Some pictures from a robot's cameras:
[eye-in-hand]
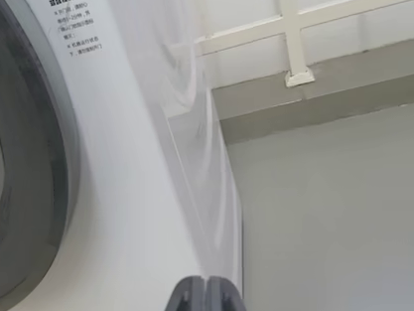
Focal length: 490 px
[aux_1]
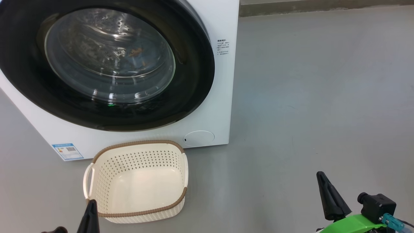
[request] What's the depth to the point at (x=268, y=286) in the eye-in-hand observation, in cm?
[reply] 73.2
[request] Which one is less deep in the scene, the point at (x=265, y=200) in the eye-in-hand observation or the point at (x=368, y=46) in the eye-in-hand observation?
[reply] point at (x=265, y=200) in the eye-in-hand observation
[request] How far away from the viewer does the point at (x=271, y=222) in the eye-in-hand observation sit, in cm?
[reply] 87.9
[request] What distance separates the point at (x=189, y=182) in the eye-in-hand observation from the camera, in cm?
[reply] 50.3
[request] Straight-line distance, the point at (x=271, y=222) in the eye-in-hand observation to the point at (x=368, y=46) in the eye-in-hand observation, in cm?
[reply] 55.8
